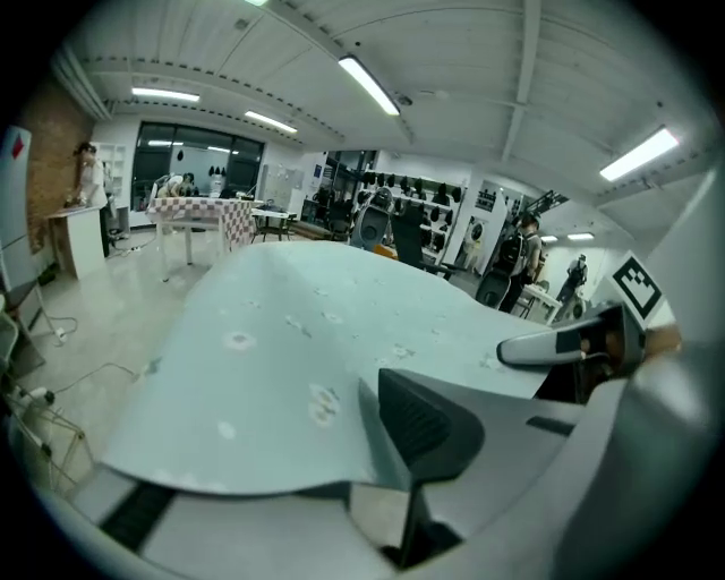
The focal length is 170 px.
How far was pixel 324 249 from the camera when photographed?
0.516 metres

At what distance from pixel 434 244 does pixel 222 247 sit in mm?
2967

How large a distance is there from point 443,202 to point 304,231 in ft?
11.717

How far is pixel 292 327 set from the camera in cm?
17.7

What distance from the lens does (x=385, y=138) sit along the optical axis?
314.8 centimetres

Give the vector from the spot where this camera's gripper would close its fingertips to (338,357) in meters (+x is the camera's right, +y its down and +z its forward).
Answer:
(-0.032, 0.015, 0.048)

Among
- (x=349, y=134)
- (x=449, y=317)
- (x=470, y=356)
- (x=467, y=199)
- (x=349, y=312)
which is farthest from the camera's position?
(x=349, y=134)

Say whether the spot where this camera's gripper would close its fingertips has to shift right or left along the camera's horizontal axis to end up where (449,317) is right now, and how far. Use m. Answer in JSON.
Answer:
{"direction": "right", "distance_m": 0.151}

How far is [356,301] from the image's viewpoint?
0.876ft

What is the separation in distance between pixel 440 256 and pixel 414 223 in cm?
170.2

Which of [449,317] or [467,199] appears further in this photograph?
[467,199]

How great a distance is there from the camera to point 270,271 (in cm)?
28.5

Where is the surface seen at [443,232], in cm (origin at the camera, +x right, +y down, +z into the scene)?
(137.1, -93.4, 268.9)

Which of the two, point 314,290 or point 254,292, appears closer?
point 254,292

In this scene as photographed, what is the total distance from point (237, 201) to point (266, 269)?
151.1cm

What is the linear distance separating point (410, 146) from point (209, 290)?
4.456m

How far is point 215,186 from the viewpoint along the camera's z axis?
10.596ft

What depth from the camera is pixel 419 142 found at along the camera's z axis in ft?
9.629

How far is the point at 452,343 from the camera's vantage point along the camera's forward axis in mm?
171

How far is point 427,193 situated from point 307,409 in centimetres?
350.6

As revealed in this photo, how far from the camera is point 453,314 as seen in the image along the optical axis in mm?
311

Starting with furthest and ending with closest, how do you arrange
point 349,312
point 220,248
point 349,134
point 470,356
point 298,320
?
point 349,134
point 220,248
point 349,312
point 298,320
point 470,356

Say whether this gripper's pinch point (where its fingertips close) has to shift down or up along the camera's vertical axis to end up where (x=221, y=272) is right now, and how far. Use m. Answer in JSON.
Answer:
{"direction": "up", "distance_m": 0.078}

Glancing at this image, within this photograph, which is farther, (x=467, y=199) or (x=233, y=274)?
(x=467, y=199)

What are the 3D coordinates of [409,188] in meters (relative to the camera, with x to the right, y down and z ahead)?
(0.859, -1.833, 2.853)

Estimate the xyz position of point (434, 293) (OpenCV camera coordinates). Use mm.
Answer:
(172, 16, 394)

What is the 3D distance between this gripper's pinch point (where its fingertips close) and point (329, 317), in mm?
116
